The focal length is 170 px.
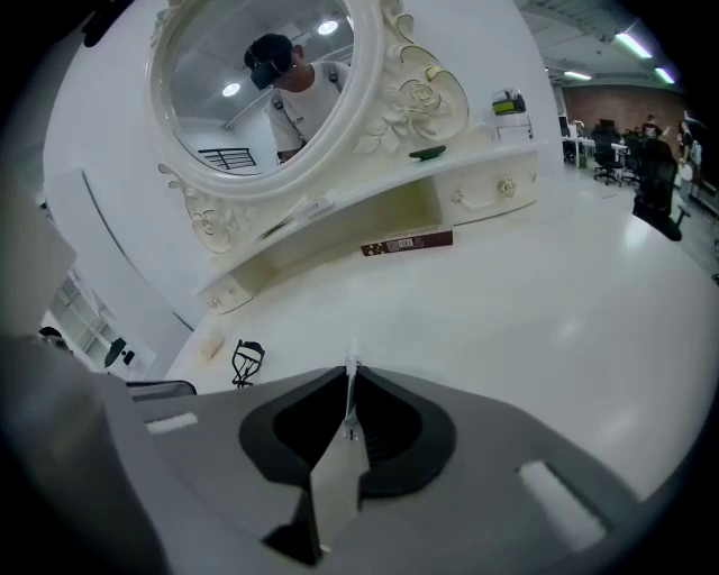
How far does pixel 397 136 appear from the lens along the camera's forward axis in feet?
0.75

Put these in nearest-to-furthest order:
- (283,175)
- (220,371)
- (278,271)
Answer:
1. (220,371)
2. (283,175)
3. (278,271)

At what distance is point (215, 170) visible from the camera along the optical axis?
273 millimetres

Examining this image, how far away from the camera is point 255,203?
12.13 inches

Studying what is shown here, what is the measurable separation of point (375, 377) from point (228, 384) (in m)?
0.20

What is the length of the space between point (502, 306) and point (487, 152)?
17.7 cm

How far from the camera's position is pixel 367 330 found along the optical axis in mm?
147

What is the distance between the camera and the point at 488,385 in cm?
7.5

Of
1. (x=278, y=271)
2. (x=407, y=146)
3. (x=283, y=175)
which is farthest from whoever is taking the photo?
(x=278, y=271)

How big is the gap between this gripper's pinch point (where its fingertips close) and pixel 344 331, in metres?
0.05

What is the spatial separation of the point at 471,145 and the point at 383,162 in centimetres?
15.6

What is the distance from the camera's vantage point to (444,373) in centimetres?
9.3

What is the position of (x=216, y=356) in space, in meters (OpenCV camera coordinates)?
(-0.235, 0.124, 0.226)

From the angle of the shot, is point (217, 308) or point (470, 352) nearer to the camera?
point (470, 352)

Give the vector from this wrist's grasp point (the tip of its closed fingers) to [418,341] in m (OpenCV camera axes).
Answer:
(0.054, -0.009, 0.012)

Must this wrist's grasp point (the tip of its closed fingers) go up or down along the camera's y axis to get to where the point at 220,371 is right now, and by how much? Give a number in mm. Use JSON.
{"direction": "down", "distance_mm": 73}

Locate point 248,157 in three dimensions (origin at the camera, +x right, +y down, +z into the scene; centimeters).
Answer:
(-317.8, -376.5, 387.4)

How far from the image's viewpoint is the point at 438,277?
157mm

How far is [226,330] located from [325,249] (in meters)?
0.26

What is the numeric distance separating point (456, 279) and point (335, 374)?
13.2 centimetres

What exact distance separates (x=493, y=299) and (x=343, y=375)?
126 millimetres

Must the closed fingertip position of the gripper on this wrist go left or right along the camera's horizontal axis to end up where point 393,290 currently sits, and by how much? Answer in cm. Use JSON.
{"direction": "right", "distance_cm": 4.7}

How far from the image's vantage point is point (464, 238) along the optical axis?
0.18m

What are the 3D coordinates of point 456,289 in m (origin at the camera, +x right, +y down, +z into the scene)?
(0.090, 0.005, 0.137)

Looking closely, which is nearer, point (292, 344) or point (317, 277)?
point (292, 344)

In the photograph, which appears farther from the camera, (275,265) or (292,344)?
(275,265)

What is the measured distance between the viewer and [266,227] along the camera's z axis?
341 millimetres
